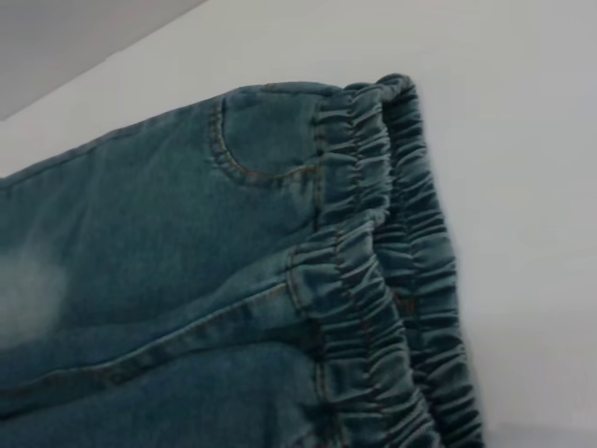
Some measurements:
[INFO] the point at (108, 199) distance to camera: 39 centimeters
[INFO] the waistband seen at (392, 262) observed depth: 27 centimeters
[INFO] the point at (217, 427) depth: 27 centimeters
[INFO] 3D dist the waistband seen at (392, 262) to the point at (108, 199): 22 centimeters
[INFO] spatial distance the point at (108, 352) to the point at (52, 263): 12 centimeters
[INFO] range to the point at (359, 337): 25 centimeters
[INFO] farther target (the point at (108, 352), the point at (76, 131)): The point at (76, 131)
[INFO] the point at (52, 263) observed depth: 40 centimeters
